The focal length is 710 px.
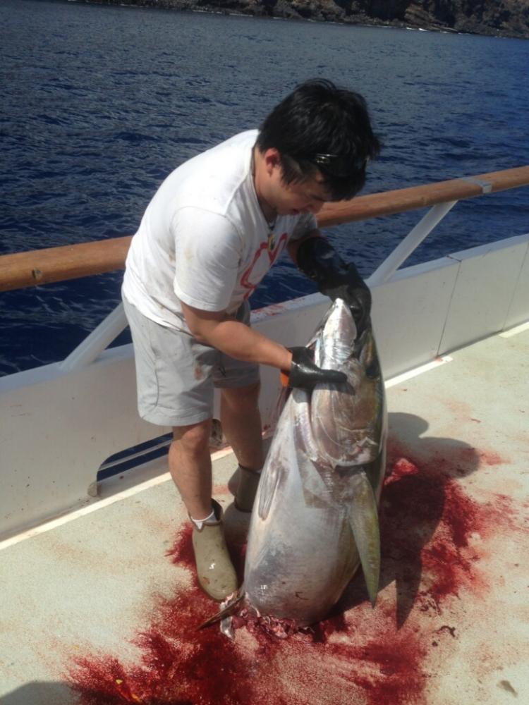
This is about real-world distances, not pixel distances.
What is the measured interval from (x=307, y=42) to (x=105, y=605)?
51.8m

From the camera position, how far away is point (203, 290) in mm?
1971

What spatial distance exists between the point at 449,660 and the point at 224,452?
137 centimetres

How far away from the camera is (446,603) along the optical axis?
103 inches

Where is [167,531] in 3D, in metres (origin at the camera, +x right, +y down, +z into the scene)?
(-0.38, 0.71, 2.82)

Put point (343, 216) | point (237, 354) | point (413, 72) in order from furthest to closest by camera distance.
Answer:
point (413, 72), point (343, 216), point (237, 354)

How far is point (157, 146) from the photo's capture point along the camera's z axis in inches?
745

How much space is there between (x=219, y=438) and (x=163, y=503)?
482mm

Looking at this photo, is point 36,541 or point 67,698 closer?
point 67,698

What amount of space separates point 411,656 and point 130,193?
1383 centimetres

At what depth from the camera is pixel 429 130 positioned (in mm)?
24672

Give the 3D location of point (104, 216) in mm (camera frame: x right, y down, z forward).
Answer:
(-3061, -2601, 13617)

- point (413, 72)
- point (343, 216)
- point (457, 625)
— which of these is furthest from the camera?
point (413, 72)

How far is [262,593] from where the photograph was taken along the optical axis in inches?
94.8

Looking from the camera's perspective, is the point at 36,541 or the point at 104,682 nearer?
the point at 104,682

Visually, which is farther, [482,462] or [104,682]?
[482,462]

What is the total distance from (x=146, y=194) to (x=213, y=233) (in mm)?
13827

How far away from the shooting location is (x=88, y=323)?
972cm

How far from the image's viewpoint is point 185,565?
2674mm

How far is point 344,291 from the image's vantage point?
94.3 inches

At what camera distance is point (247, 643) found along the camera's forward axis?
7.77 ft

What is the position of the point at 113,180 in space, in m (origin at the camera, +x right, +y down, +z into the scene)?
(-3.33, -3.79, 15.70)

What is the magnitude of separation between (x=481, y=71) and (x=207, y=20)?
23872mm
